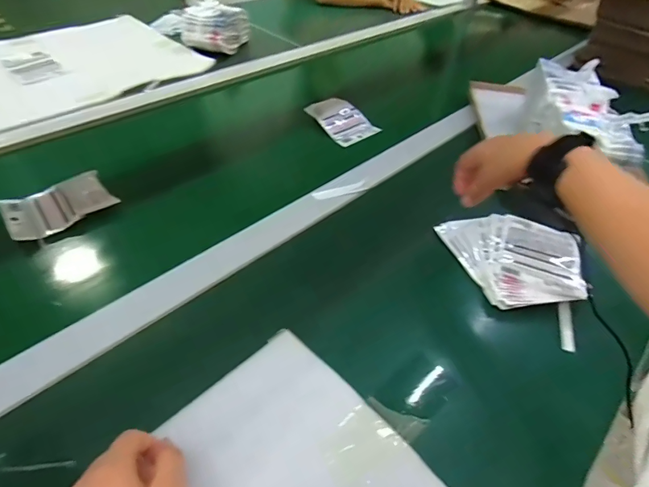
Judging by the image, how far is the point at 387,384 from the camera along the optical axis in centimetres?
66.8

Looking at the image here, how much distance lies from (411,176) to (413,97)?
1.060m

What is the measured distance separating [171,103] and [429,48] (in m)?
1.178

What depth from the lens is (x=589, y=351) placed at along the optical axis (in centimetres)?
43.2

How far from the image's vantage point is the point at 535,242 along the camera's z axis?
54.5 cm

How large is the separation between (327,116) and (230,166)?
0.683 ft

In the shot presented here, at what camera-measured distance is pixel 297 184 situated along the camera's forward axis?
2.415 ft

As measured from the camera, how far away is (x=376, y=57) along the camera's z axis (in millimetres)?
1530

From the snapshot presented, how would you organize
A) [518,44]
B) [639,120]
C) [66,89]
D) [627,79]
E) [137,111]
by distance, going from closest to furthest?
[639,120] → [137,111] → [66,89] → [627,79] → [518,44]

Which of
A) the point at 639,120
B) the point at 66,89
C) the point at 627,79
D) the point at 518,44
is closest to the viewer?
the point at 639,120

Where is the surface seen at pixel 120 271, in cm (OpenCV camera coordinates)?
(-33.3, 4.6, 64.1)

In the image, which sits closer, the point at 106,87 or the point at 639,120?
the point at 639,120

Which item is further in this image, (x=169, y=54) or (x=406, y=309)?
(x=169, y=54)

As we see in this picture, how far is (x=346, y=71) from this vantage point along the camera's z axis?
61.66 inches

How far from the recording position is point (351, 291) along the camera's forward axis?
0.710 meters

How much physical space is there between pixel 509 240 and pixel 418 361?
0.249 metres

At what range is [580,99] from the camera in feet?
2.133

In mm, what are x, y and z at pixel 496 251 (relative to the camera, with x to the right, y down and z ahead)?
(231, 12, 525)

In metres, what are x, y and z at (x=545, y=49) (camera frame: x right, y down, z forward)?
(0.820, -0.720, 1.456)

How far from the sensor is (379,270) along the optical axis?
696 mm

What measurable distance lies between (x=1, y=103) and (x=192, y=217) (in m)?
0.404

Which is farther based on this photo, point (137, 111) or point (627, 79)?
point (627, 79)

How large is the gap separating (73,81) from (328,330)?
2.353 ft
